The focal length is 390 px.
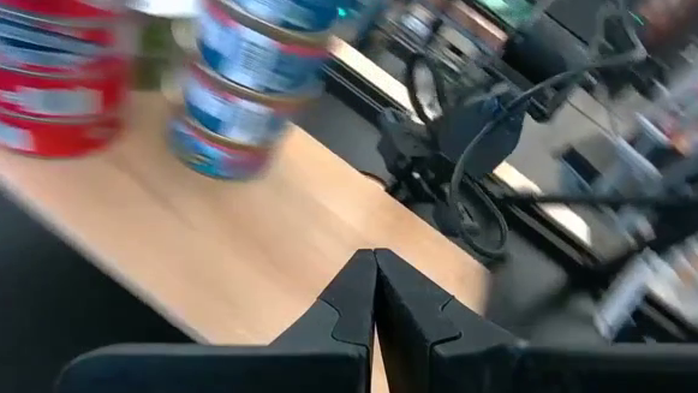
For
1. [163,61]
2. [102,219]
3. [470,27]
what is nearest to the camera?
[102,219]

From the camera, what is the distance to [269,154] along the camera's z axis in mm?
276

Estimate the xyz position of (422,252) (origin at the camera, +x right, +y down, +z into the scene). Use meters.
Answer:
(0.061, 0.047, 0.328)

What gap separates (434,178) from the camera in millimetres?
429

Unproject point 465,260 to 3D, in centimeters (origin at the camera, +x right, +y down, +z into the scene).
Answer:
(10.3, 5.6, 34.5)

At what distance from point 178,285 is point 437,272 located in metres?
0.198

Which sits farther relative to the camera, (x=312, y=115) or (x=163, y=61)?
(x=312, y=115)

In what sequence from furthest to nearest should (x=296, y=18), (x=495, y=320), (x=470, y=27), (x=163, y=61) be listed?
(x=470, y=27) → (x=495, y=320) → (x=163, y=61) → (x=296, y=18)

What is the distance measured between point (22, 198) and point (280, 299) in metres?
0.160

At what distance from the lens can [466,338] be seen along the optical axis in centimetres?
6.0

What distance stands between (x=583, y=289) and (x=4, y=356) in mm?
766

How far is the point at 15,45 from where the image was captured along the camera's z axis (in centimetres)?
17.6

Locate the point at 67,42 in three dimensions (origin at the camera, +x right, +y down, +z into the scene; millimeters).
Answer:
(-134, -73, 182)

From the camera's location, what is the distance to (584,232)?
76.4cm

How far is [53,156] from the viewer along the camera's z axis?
232mm

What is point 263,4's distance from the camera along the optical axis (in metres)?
0.182

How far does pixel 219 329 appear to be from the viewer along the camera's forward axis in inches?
8.66

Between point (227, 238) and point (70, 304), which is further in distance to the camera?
point (70, 304)

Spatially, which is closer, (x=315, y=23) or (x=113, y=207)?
(x=315, y=23)

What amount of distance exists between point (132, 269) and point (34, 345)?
15.5cm

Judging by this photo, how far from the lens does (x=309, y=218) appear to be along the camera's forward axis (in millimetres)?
298

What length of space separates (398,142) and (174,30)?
0.235 m

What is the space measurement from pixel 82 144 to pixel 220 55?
0.109 m
